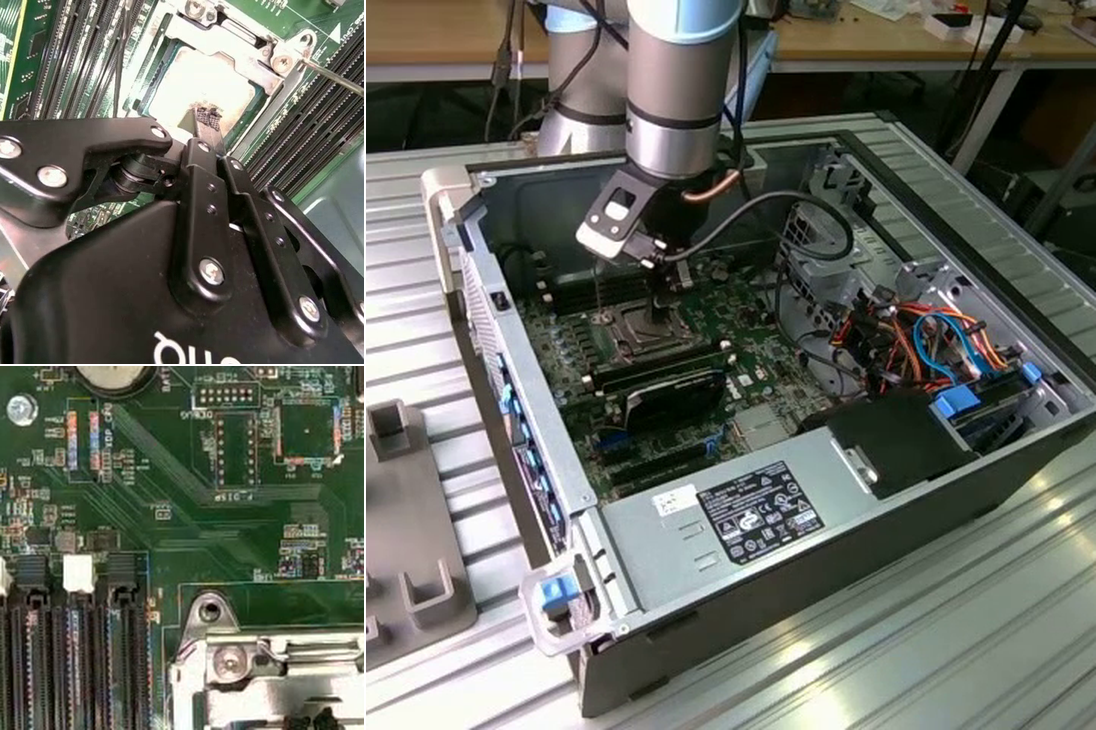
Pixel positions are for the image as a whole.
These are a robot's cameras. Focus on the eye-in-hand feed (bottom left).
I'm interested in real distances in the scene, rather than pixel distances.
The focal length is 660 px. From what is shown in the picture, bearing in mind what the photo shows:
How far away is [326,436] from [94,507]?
62 millimetres

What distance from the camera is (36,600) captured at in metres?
0.163

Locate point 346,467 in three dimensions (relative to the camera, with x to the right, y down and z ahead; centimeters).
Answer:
(4.2, -2.1, 16.6)

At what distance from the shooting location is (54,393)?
0.172 metres

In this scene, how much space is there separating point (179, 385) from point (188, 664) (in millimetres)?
71

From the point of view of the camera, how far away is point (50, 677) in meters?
0.174

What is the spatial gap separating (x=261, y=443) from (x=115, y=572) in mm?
49

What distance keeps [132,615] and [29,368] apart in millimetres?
68

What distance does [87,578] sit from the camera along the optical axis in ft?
0.510

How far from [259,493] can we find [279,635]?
0.036 meters

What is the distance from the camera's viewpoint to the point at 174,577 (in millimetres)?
172

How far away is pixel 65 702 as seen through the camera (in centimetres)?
17.4

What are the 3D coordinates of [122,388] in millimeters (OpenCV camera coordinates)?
(-14, -39, 165)

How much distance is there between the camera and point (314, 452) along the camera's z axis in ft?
0.548

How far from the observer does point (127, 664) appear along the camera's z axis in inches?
6.75

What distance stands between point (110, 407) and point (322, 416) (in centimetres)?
5.4

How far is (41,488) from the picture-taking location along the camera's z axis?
0.174m

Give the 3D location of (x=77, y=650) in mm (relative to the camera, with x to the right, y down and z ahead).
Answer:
(-26, 26, 172)
